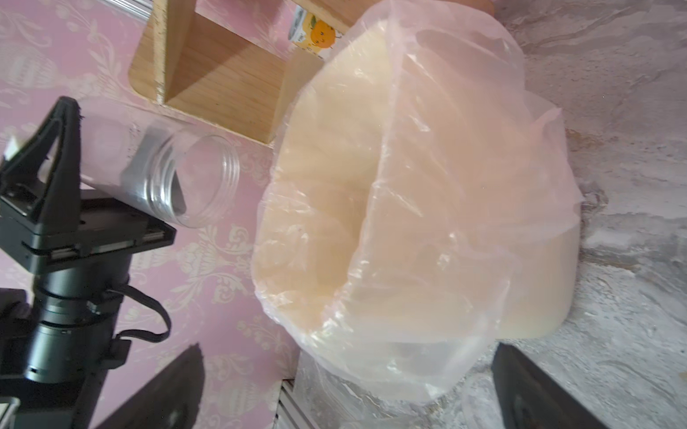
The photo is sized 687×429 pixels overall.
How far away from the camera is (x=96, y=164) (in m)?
0.21

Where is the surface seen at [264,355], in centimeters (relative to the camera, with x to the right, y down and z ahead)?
(-20.0, 32.9, 77.9)

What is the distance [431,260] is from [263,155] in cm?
71.1

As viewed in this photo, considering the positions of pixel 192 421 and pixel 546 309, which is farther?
pixel 546 309

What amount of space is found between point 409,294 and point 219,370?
72.5cm

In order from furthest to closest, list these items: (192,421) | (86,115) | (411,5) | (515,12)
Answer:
(515,12) > (86,115) > (411,5) > (192,421)

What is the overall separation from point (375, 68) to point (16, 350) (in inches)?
13.58

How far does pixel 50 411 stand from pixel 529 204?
37.0 cm

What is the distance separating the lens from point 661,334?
241 millimetres

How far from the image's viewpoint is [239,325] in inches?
29.54

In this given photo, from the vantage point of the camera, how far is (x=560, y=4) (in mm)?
365

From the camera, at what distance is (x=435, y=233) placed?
5.91 inches

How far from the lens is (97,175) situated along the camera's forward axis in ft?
0.71

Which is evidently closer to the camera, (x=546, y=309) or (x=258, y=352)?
(x=546, y=309)

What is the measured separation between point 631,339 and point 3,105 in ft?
3.18

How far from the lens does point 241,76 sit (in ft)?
2.04

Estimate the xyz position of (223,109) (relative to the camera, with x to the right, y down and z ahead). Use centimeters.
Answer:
(-24.4, -20.1, 59.9)

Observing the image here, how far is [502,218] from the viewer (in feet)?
0.52

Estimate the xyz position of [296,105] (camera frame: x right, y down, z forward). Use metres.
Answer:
(-0.052, -0.114, 0.324)

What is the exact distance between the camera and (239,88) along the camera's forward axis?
619mm

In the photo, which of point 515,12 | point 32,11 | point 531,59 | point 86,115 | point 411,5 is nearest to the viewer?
point 411,5

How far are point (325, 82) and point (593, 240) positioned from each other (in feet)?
0.98

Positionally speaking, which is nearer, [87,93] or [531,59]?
[531,59]
